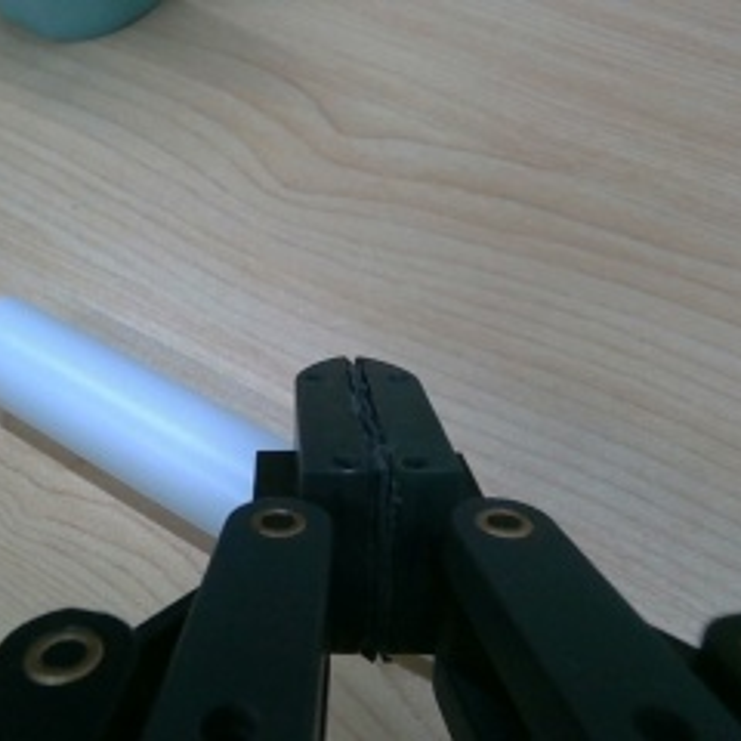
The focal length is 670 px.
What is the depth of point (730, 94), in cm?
18.9
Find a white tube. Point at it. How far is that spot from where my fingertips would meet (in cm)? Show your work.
Where the fingertips would meet: at (348, 409), depth ≈ 11.2 cm
White tube: at (97, 409), depth ≈ 14.8 cm
Forward = object depth - fingertip depth = 14.8 - 11.2 = 3.6 cm
Right of the fingertips ≈ -5.2 cm
Down from the fingertips ≈ 0.2 cm
Distance = √(forward² + right² + down²) = √(3.6² + (-5.2)² + 0.2²) = 6.3 cm
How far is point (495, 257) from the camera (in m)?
0.17
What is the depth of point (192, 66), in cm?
21.9
